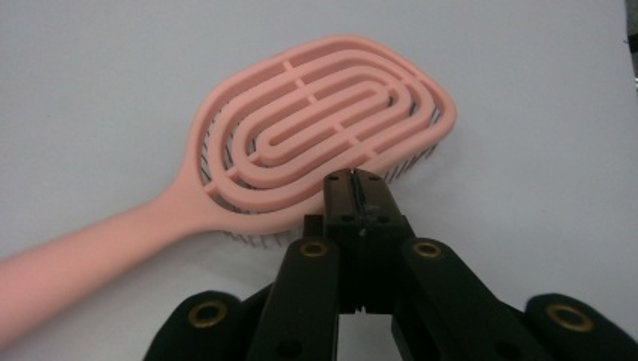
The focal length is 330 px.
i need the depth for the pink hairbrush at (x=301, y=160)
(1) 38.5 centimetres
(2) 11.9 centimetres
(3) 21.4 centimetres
2
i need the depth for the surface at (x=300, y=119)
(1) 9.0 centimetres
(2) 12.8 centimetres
2
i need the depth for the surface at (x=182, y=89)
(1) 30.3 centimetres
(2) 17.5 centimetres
2
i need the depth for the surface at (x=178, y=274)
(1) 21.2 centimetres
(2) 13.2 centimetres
2
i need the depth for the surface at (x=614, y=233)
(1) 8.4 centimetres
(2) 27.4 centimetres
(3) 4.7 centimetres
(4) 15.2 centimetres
4
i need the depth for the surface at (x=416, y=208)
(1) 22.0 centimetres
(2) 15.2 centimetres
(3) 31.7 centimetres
2
